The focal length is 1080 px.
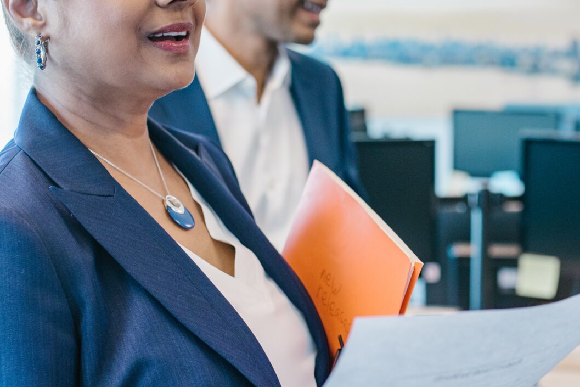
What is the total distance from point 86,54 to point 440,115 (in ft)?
21.7

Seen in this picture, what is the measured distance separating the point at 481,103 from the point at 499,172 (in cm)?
226

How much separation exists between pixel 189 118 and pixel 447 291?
85.0 inches

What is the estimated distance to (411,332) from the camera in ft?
2.42

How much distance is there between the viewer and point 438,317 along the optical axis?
2.42 feet

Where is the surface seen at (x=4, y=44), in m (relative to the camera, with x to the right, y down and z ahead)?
(-0.29, -0.15, 1.12)

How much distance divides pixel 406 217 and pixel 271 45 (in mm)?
1357

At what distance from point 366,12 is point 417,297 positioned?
15.0 ft

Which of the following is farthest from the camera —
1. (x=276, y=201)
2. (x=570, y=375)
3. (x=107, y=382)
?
(x=570, y=375)

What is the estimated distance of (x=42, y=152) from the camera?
0.96 metres

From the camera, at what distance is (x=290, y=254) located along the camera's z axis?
48.9 inches

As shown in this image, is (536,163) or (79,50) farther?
(536,163)

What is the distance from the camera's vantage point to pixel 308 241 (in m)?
1.20

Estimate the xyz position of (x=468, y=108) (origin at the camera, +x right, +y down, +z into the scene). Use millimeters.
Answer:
(1000, -475, 6015)

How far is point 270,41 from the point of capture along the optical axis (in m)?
2.00

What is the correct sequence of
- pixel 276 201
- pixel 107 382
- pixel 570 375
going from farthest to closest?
1. pixel 570 375
2. pixel 276 201
3. pixel 107 382

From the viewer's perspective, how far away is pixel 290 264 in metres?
1.23

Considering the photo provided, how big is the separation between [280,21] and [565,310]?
1.25 m

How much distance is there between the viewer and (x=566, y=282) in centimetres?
281

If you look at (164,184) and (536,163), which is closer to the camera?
(164,184)

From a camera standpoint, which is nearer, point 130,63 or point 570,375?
point 130,63

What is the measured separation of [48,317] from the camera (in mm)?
858

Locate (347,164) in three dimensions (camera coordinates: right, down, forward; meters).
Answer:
(0.11, -0.06, 2.11)
